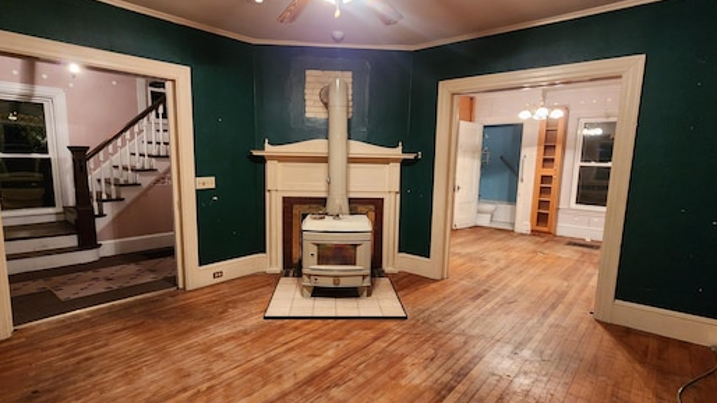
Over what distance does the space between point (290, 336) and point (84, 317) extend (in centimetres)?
175

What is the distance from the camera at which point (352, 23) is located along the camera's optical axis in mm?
3318

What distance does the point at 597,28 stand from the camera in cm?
300

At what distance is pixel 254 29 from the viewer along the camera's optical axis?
3.55m

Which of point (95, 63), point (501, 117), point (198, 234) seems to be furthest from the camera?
point (501, 117)

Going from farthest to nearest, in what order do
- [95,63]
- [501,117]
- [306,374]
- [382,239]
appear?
[501,117] > [382,239] > [95,63] > [306,374]

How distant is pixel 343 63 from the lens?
3.99m

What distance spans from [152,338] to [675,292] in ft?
12.8

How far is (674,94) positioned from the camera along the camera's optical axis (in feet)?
9.01

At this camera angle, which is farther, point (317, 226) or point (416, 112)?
point (416, 112)

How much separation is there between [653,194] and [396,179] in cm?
223

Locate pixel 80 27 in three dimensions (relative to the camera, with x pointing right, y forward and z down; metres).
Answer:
(-2.12, 2.73, -1.32)

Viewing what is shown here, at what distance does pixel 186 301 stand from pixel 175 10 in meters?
2.54

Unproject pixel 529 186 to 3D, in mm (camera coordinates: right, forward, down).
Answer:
(3166, 6894, -272)

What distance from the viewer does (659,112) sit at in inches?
110

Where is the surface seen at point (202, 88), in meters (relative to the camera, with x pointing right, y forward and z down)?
(-1.52, 3.53, -1.09)

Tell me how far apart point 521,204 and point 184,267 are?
592cm

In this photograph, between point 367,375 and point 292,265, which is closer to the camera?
point 367,375

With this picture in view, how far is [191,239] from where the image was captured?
11.5 ft

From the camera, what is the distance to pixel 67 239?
4.38 metres

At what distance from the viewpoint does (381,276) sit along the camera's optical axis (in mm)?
4067

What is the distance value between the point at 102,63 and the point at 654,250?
455 cm

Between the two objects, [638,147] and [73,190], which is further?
[73,190]
